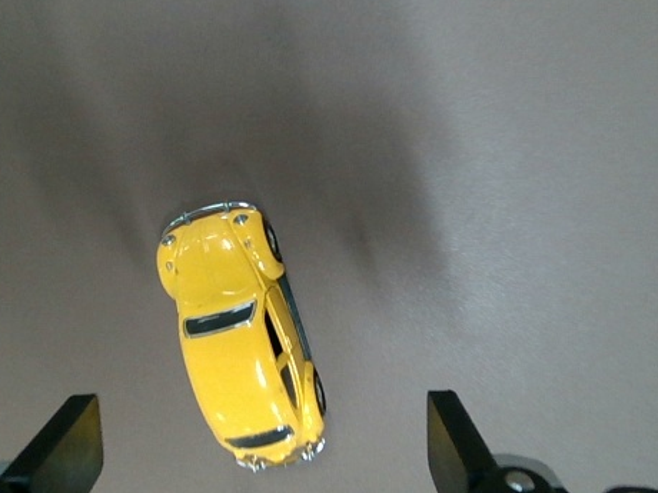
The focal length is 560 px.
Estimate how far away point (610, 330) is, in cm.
22.0
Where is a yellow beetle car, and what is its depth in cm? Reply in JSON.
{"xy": [256, 385], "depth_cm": 20.6}
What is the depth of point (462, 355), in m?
0.23
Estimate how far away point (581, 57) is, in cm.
20.8
